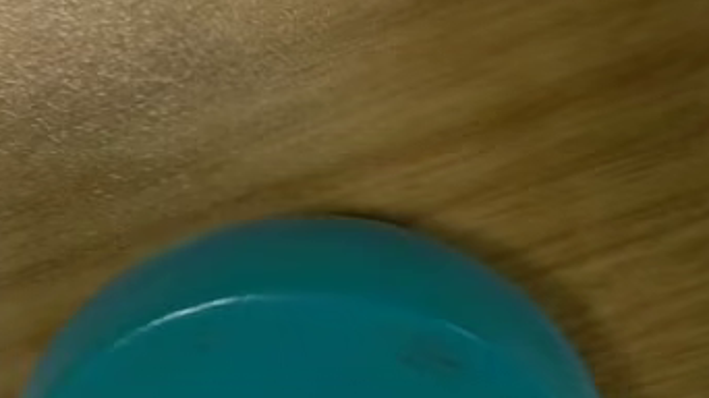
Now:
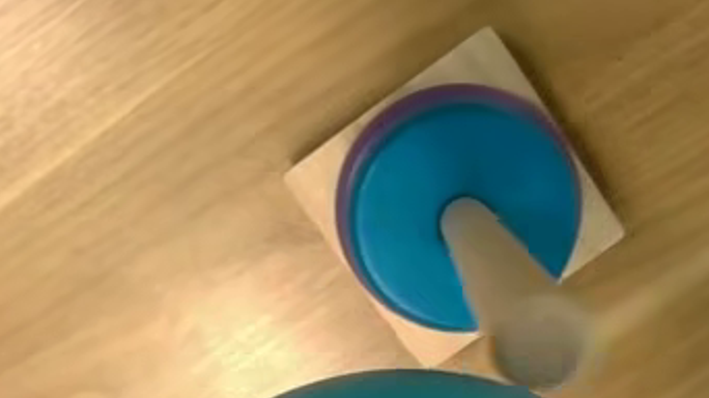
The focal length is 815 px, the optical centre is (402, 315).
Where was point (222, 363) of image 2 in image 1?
out of view
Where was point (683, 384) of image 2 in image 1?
out of view
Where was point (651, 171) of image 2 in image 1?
out of view
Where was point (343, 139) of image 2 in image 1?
out of view
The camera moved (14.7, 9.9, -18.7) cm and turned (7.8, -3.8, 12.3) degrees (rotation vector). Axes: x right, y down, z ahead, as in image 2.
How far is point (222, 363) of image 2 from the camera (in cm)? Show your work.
Match in image 1: out of view, so can't triangulate
Depth by eye ≈ 30.3 cm
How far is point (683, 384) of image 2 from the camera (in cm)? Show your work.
Match in image 1: out of view, so can't triangulate
Depth by eye ≈ 30.8 cm
